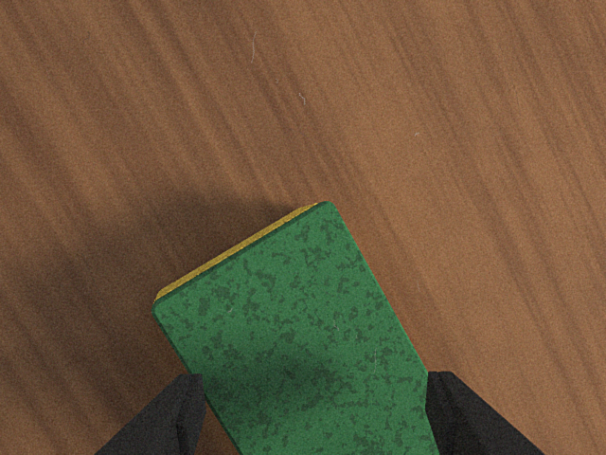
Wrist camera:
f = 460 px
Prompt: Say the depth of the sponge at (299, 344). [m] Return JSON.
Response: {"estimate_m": 0.132}

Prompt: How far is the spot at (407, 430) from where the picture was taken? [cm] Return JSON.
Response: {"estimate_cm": 14.0}

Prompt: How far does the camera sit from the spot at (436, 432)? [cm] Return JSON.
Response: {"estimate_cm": 11.3}

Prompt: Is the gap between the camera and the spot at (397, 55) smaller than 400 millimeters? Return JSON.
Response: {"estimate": true}

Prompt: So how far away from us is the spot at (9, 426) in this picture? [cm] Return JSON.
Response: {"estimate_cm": 14.1}

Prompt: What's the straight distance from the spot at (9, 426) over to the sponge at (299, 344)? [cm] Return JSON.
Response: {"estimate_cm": 9.4}

